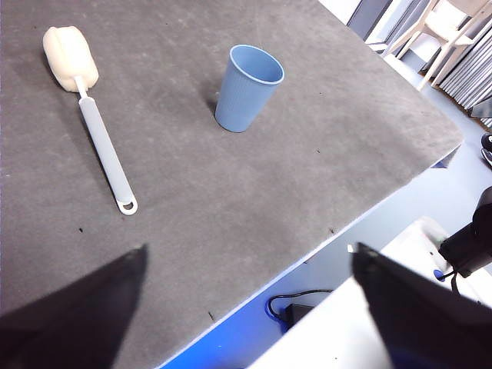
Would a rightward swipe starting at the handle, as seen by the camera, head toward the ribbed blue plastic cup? yes
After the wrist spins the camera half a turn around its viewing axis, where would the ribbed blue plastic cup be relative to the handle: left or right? left
